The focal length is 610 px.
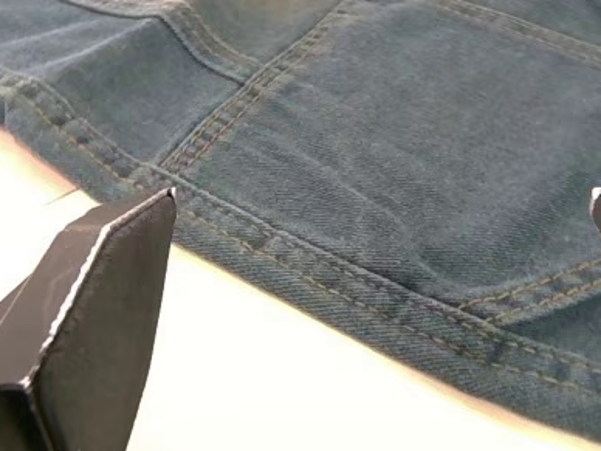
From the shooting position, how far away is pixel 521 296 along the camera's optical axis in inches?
6.31

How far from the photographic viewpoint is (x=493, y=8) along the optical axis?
0.811 ft

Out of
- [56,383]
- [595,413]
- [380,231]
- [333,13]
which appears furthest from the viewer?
[333,13]

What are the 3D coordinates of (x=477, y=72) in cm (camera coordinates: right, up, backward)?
(6.7, 5.8, -22.4)

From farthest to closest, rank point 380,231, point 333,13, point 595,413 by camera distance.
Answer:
1. point 333,13
2. point 380,231
3. point 595,413

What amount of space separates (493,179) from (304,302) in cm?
7.3

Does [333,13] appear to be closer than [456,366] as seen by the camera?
No

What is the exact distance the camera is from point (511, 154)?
19.5cm

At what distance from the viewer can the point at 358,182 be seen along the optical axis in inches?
7.59

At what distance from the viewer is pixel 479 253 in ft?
0.564

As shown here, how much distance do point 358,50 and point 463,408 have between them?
0.471ft

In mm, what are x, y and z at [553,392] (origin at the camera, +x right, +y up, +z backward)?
(61, -40, -146)

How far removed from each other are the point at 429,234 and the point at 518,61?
0.308 feet

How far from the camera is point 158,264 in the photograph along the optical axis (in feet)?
0.313

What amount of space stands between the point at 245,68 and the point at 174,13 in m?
0.046

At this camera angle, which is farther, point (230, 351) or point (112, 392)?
point (230, 351)

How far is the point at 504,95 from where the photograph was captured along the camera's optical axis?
0.215m

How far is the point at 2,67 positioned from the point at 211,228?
0.396 feet

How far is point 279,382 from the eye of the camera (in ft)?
0.517

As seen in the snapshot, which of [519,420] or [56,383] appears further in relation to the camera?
[519,420]

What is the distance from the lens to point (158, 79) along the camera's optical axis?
0.760ft

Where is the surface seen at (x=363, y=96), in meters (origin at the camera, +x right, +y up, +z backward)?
(0.023, 0.047, -0.219)

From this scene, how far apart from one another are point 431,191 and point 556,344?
5.9 centimetres
